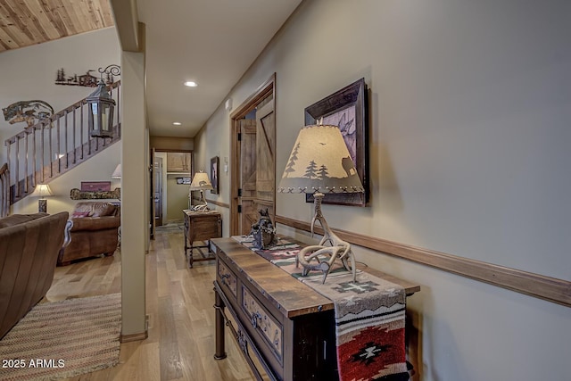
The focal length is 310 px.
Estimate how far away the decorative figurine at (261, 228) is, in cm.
179.8
